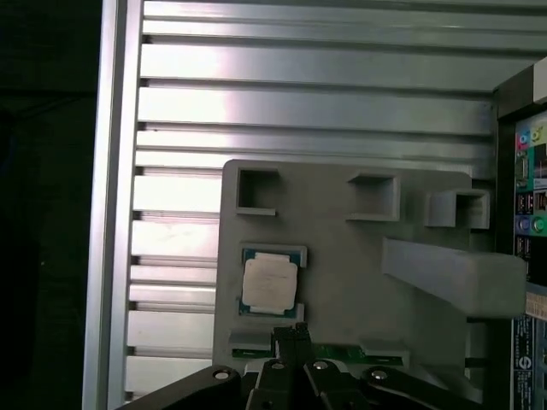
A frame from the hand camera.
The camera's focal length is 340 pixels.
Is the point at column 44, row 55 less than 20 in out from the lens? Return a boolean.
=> False
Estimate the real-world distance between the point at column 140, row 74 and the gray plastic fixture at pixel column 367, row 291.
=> 11.0 in or so.
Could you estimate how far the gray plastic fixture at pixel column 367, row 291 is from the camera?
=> About 11.5 in.
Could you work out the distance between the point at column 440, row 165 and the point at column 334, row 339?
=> It's about 7.1 in.
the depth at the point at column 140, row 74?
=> Its depth is about 12.0 in.
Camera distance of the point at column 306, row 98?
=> It's about 11.9 in away.
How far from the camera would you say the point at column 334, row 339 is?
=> The camera is 11.4 in from the point at column 334, row 339.
